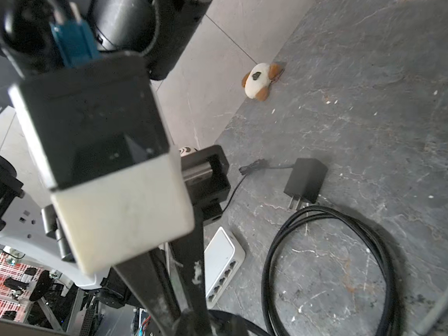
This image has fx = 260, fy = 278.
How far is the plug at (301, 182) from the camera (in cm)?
31.5
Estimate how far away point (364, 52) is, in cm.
37.3
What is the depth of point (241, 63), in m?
0.681
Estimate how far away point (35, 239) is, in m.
0.362
